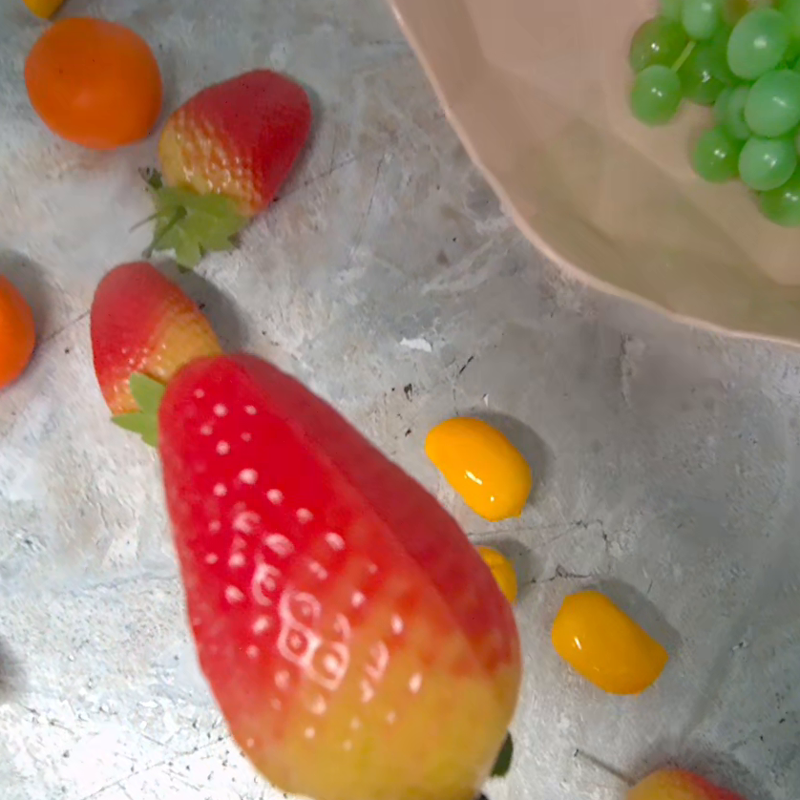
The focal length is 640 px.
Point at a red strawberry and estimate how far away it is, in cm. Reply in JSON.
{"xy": [355, 629], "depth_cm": 7.3}
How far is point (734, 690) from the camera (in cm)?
23.1
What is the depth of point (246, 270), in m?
0.237
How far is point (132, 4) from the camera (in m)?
0.247
